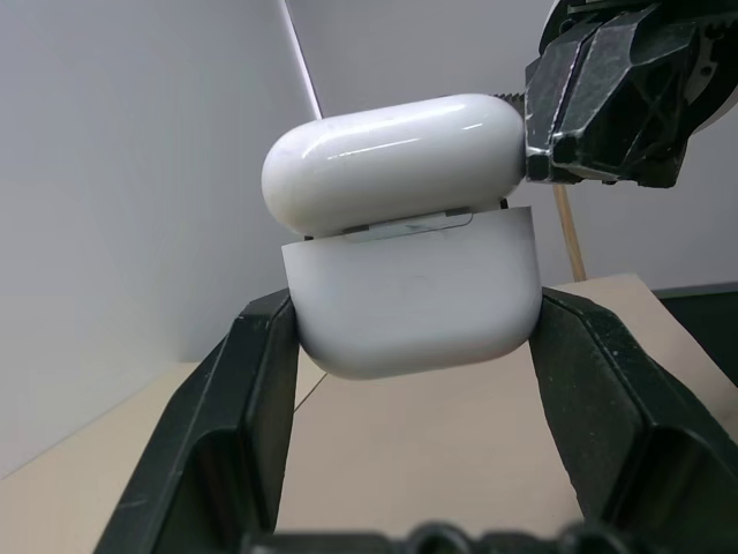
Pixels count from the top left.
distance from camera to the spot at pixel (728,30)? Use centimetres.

Close to 8.8 cm.

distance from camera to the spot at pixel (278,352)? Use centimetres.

Close to 7.8 cm.

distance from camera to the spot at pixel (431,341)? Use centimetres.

Close to 8.5 cm.

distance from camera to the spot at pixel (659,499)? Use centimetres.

Close to 6.2 cm.

